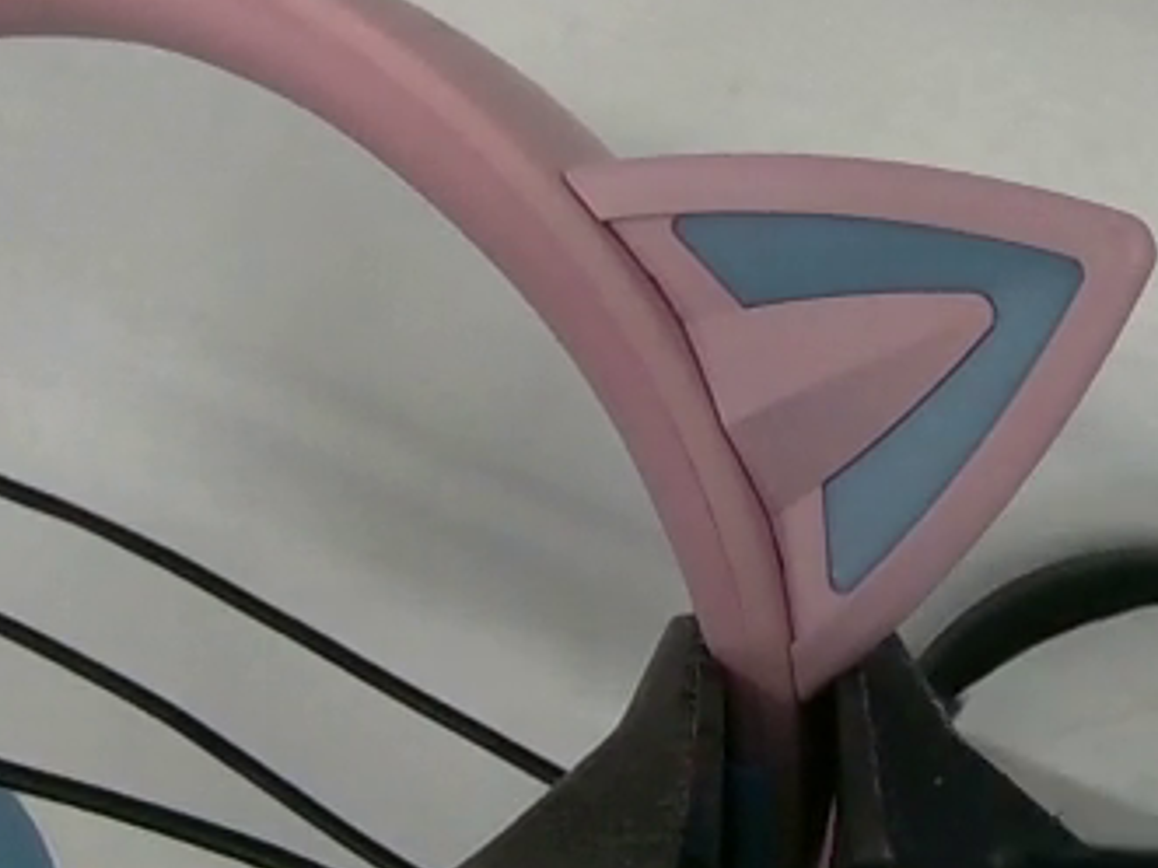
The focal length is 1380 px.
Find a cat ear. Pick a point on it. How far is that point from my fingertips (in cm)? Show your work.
Where the fingertips would meet: pixel (768, 636), depth ≈ 14.9 cm
Cat ear: pixel (897, 323), depth ≈ 12.3 cm
Forward = object depth - fingertip depth = 12.3 - 14.9 = -2.6 cm
Right of the fingertips ≈ 1.2 cm
Down from the fingertips ≈ -3.2 cm
Total distance = √(forward² + right² + down²) = √((-2.6)² + 1.2² + (-3.2)²) = 4.3 cm
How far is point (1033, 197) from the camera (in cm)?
12.1
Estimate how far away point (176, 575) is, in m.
0.373
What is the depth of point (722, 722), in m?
0.114
